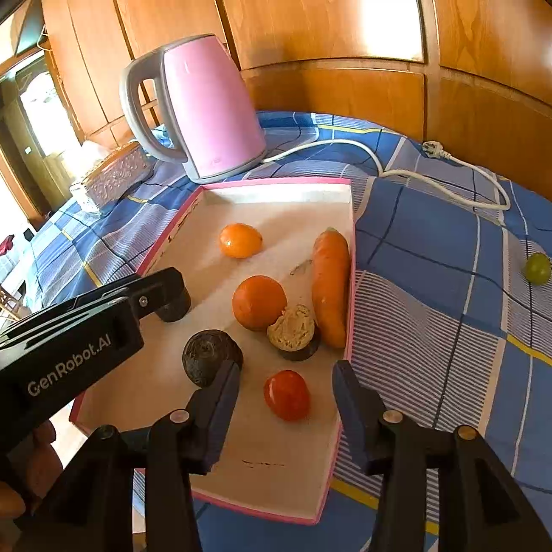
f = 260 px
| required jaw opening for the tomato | 27 mm |
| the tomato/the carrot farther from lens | The carrot |
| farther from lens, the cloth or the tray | The tray |
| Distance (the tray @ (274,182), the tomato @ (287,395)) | 229 mm |
